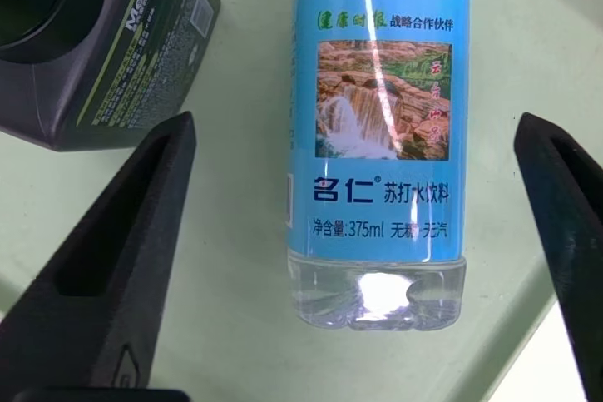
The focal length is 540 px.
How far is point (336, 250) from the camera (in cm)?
16.1
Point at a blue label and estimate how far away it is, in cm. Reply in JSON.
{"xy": [381, 30], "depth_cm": 15.7}
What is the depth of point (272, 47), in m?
0.22
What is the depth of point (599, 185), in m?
0.10
